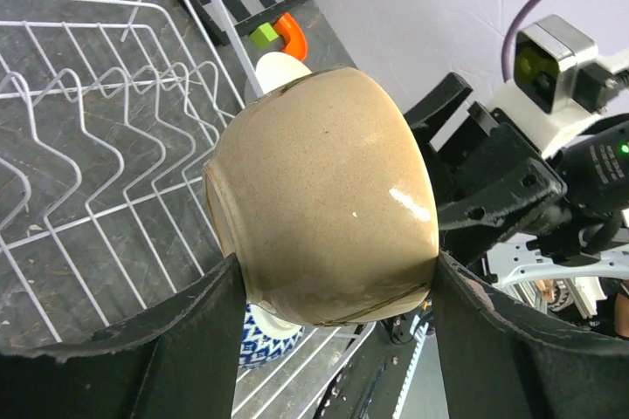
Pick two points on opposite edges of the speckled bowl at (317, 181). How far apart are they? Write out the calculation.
True size ≈ 9.0 cm
Opposite edges: (285, 85), (359, 322)
Apparent size = √((359 - 285)² + (322 - 85)²) = 248 px
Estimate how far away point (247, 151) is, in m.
0.125
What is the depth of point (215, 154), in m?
0.134
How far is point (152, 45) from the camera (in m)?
0.416
